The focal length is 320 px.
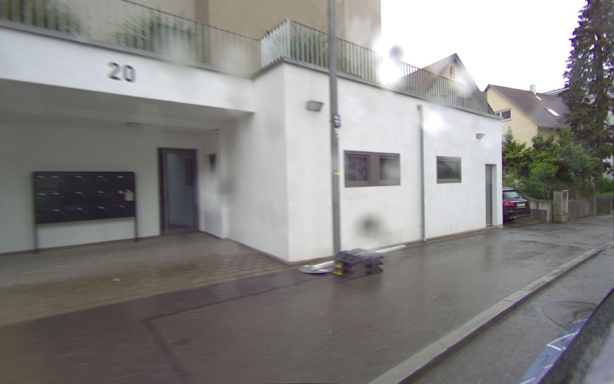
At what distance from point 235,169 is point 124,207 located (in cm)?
259

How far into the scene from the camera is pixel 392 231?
288 inches

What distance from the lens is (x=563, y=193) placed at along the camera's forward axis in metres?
12.7

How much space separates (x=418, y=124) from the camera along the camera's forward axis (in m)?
8.00

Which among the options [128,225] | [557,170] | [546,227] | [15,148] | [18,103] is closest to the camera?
[18,103]

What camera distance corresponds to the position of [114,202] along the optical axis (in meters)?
6.92

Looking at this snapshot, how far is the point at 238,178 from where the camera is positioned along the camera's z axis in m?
6.99

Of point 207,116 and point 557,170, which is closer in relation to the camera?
point 207,116

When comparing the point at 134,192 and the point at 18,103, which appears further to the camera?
the point at 134,192

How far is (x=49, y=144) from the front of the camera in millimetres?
6434

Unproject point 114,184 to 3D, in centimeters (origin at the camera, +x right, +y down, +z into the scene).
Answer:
(-412, -8, 694)

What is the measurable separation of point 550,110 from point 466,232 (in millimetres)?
31937

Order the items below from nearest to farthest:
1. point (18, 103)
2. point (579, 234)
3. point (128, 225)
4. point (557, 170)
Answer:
point (18, 103) → point (128, 225) → point (579, 234) → point (557, 170)

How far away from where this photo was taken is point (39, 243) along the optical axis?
6306mm

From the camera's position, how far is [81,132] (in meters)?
6.74

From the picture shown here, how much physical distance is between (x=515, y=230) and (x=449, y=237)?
10.3ft

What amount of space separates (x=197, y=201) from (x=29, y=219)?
11.2 ft

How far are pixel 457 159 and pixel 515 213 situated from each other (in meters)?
4.79

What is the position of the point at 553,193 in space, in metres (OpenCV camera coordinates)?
(10.26, 0.20, 12.98)

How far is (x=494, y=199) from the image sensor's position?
441 inches

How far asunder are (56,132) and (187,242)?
3.40 metres

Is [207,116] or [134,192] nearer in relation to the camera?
[207,116]

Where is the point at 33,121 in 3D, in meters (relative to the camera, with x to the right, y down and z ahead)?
(-5.10, -1.21, 6.01)
